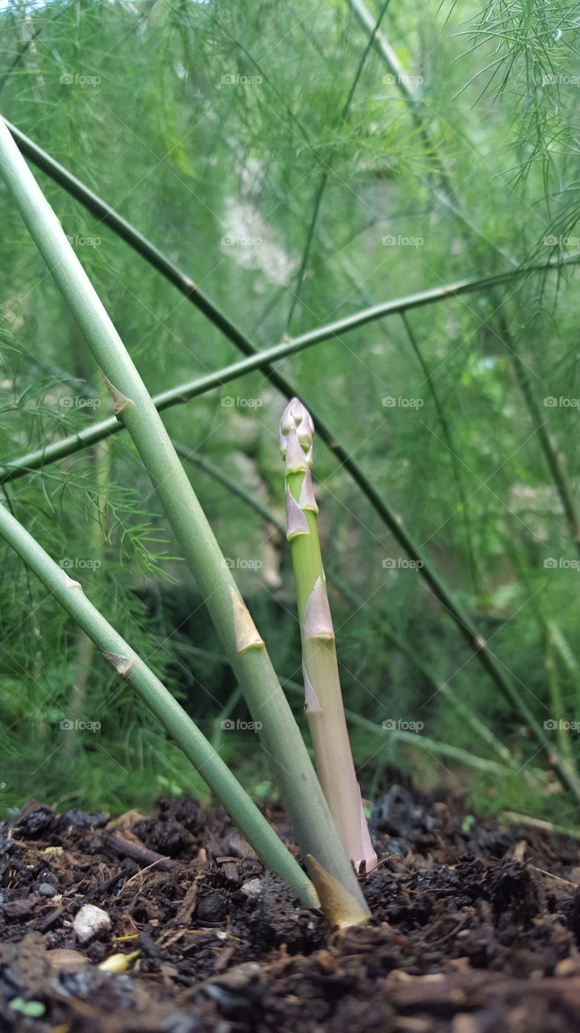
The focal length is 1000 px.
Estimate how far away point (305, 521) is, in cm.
35.6
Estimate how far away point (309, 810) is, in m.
0.332
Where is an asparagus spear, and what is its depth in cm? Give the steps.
Pixel: (321, 641)
Opposite edges: (288, 406), (358, 869)
Span in the image = sqrt((358 - 288)^2 + (869 - 406)^2) = 468 px
True span: about 16.5 cm
Depth = focal length * true span / span in the image = 1000 * 16.5 / 468 = 35.3 cm
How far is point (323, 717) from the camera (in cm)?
34.8
